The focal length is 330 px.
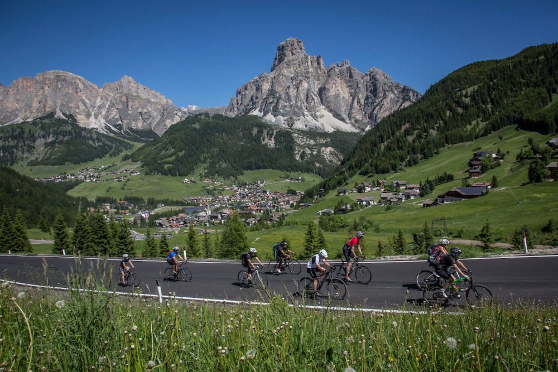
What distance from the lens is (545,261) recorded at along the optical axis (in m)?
19.2

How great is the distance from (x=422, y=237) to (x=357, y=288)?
2755 cm

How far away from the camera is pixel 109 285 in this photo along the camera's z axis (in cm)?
433

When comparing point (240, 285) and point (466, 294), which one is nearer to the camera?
point (466, 294)

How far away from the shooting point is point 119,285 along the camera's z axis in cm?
2010

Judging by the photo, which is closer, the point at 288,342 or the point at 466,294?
the point at 288,342

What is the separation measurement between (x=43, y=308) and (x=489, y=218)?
252 ft

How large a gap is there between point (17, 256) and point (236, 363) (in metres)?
50.8

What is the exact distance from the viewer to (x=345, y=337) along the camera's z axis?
4530 millimetres

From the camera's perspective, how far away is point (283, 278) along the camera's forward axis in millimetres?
20353

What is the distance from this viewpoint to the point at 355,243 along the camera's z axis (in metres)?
17.7

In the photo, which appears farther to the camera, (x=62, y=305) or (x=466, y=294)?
(x=466, y=294)

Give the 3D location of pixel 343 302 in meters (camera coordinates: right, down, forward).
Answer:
(2.79, 5.03, 14.08)

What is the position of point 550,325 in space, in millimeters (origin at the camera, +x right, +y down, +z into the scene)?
(3972, 2055, 4754)

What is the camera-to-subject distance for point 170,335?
393 cm

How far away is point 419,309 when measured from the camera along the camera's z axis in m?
7.51

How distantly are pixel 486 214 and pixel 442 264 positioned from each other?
227 ft

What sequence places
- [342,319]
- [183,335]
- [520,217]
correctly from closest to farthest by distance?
[183,335] < [342,319] < [520,217]

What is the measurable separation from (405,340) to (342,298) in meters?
10.5

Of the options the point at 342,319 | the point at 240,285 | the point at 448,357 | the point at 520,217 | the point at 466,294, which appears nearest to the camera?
the point at 448,357

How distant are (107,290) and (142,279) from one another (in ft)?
66.7

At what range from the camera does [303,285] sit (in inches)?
625

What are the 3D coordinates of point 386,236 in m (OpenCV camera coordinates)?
(22.04, 10.34, 66.55)
